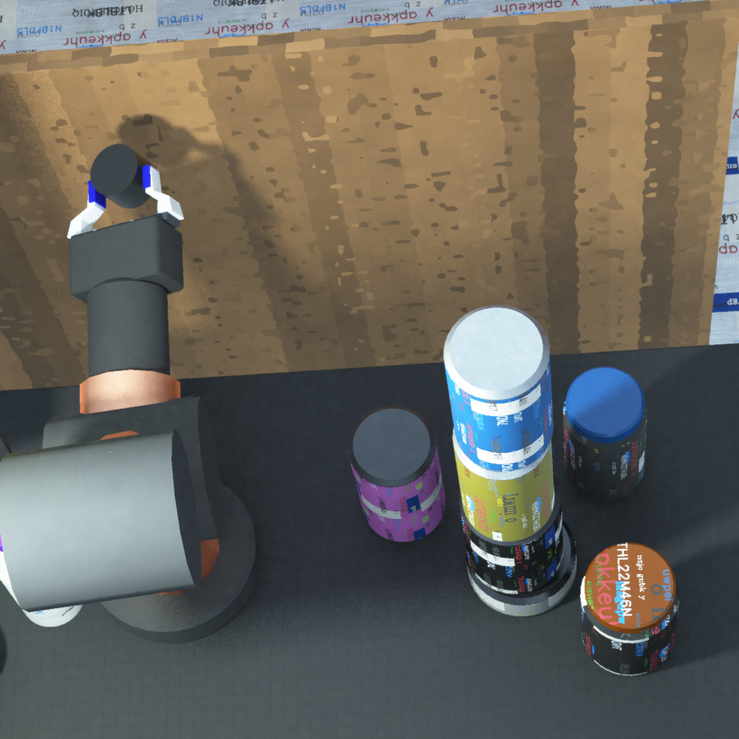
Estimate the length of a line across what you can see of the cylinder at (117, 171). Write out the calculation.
Real size ≈ 4.8 cm
Edges: (96, 158), (145, 190)
Size in pixels = √((145 - 96)² + (190 - 158)²) = 59 px
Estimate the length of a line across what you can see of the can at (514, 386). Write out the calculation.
Real size ≈ 6.4 cm
Edges: (449, 392), (550, 384)
Size in pixels = √((550 - 449)² + (392 - 384)²) = 101 px
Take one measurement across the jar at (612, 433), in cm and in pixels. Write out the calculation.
Real size ≈ 6.1 cm
Edges: (564, 433), (646, 433)
Size in pixels = 646 - 564 = 82 px
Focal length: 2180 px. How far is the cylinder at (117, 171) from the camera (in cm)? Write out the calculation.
Depth = focal length · real size / size in pixels = 2180 · 4.8 / 59 = 177.4 cm
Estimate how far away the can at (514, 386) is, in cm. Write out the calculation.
Depth = focal length · real size / size in pixels = 2180 · 6.4 / 101 = 138.1 cm
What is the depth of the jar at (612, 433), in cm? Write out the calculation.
Depth = focal length · real size / size in pixels = 2180 · 6.1 / 82 = 162.2 cm
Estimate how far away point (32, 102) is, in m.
1.804
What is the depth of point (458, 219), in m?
1.998
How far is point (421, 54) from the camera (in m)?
1.755
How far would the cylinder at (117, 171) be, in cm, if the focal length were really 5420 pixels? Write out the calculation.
Depth = focal length · real size / size in pixels = 5420 · 4.8 / 59 = 440.9 cm
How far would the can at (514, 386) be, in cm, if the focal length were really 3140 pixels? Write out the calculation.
Depth = focal length · real size / size in pixels = 3140 · 6.4 / 101 = 199.0 cm
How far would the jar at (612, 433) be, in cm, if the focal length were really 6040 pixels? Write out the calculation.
Depth = focal length · real size / size in pixels = 6040 · 6.1 / 82 = 449.3 cm
